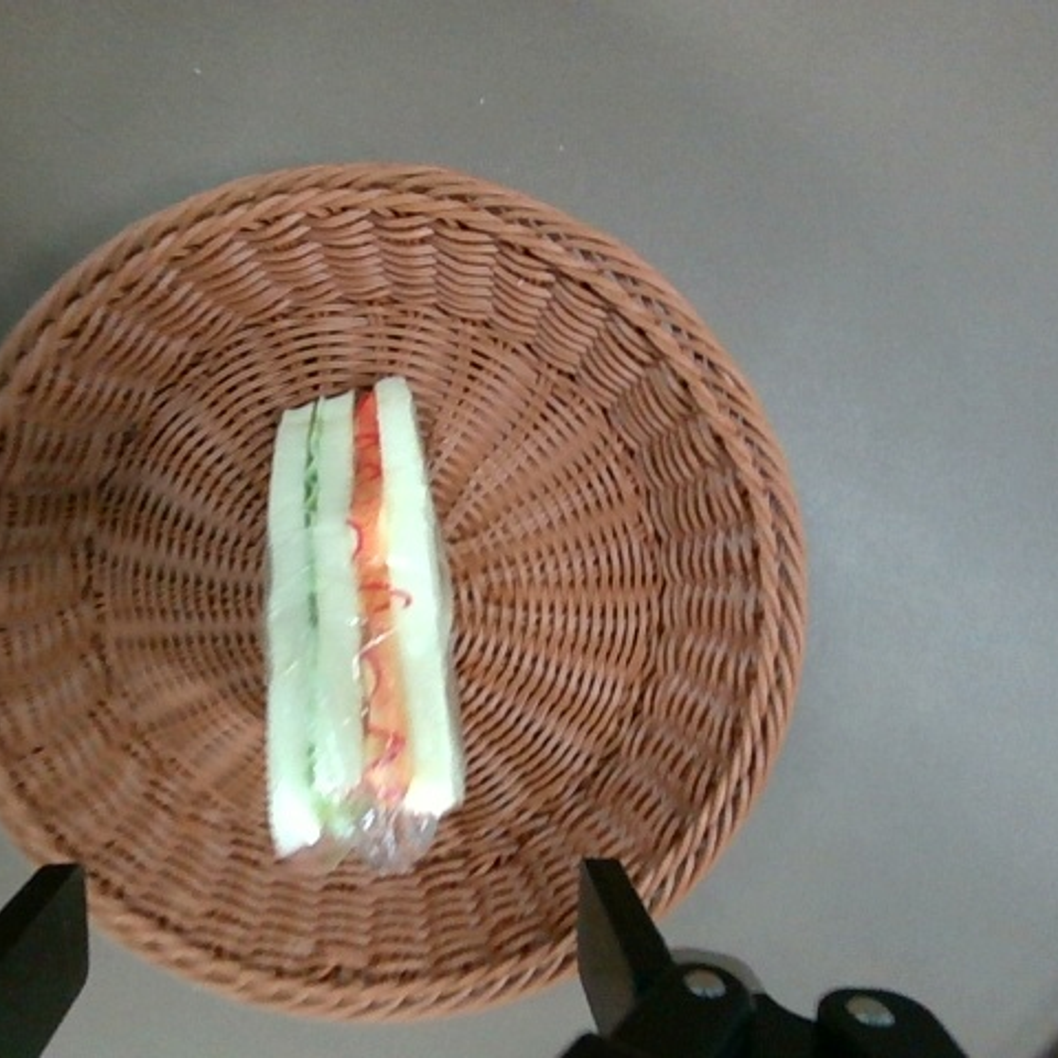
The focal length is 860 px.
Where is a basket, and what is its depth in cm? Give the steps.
Position in the image: (613, 494)
Edge pixels: (366, 166), (366, 1017)
Span in pixels = 1017 - 166 = 851 px
Actual span ≈ 28.9 cm
Depth = focal length × actual span / span in pixels = 860 × 28.9 / 851 = 29.2 cm
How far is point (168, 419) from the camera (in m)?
0.314
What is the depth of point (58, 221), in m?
0.317
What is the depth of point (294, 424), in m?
0.293
